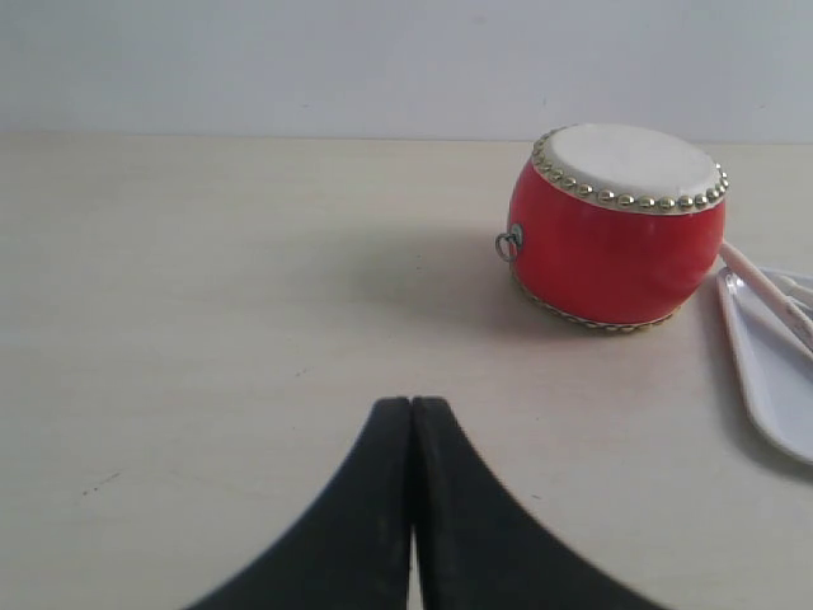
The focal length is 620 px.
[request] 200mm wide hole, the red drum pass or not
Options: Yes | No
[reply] Yes
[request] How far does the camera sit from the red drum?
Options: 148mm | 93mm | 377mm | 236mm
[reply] 377mm
